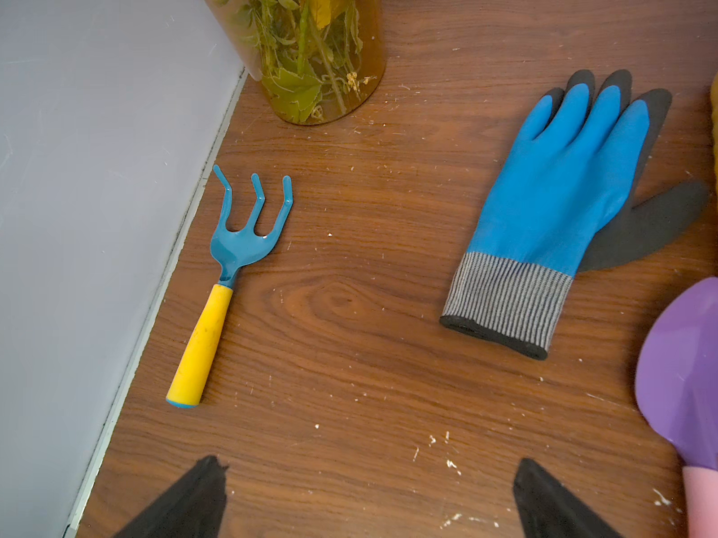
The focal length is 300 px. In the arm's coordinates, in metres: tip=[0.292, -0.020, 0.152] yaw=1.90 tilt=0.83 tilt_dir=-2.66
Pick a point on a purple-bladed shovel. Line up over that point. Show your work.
Purple-bladed shovel: pixel (705, 376)
Going straight down, the gripper lands at: (395, 431)
Error right in the picture: about 0.202 m
Error up in the picture: about 0.034 m
Picture right, in the arm's axes = (cos(yaw), sin(yaw)) = (cos(1.90), sin(1.90)) = (-0.323, 0.946)
Picture up, in the arm's axes = (-sin(yaw), cos(yaw)) = (-0.946, -0.323)
Move = error right * picture right + error up * picture up = 0.202 * (-0.323, 0.946) + 0.034 * (-0.946, -0.323) = (-0.097, 0.180) m
New position = tip + move = (0.292, -0.020) + (-0.097, 0.180) = (0.195, 0.160) m
Length of the move = sqrt((-0.097)^2 + 0.180^2) = 0.204 m
Lined up before the move (within 0.02 m)? 0.204 >= 0.02, so no
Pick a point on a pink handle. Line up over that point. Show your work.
Pink handle: pixel (708, 494)
Going straight down, the gripper lands at: (395, 431)
Error right in the picture: about 0.179 m
Error up in the picture: about -0.029 m
Picture right, in the arm's axes = (cos(yaw), sin(yaw)) = (cos(1.90), sin(1.90)) = (-0.323, 0.946)
Picture up, in the arm's axes = (-sin(yaw), cos(yaw)) = (-0.946, -0.323)
Move = error right * picture right + error up * picture up = 0.179 * (-0.323, 0.946) + (-0.029) * (-0.946, -0.323) = (-0.030, 0.179) m
New position = tip + move = (0.292, -0.020) + (-0.030, 0.179) = (0.262, 0.159) m
Length of the move = sqrt((-0.030)^2 + 0.179^2) = 0.181 m
Lined up before the move (within 0.02 m)? 0.181 >= 0.02, so no
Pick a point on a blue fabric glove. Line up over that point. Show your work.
Blue fabric glove: pixel (562, 187)
Going straight down, the gripper lands at: (395, 431)
Error right in the picture: about 0.140 m
Error up in the picture: about 0.169 m
Picture right, in the arm's axes = (cos(yaw), sin(yaw)) = (cos(1.90), sin(1.90)) = (-0.323, 0.946)
Picture up, in the arm's axes = (-sin(yaw), cos(yaw)) = (-0.946, -0.323)
Move = error right * picture right + error up * picture up = 0.140 * (-0.323, 0.946) + 0.169 * (-0.946, -0.323) = (-0.205, 0.078) m
New position = tip + move = (0.292, -0.020) + (-0.205, 0.078) = (0.087, 0.058) m
Length of the move = sqrt((-0.205)^2 + 0.078^2) = 0.219 m
Lined up before the move (within 0.02 m)? 0.219 >= 0.02, so no
